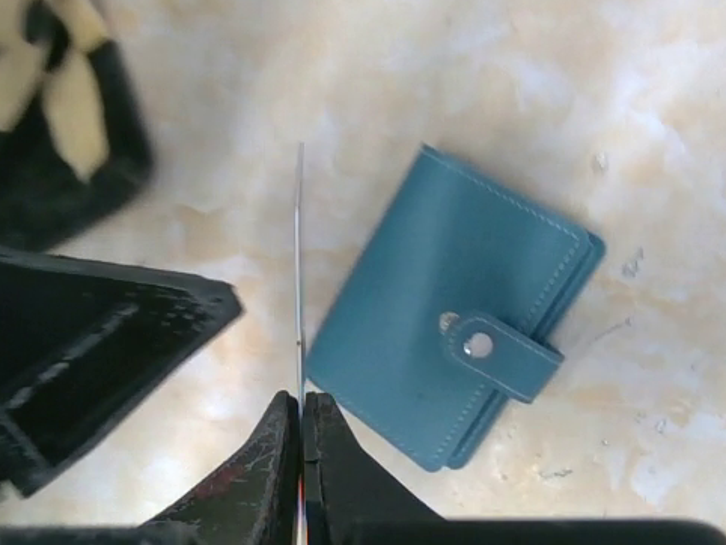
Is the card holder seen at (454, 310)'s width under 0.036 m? No
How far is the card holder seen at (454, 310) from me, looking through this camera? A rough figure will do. Approx. 0.24 m
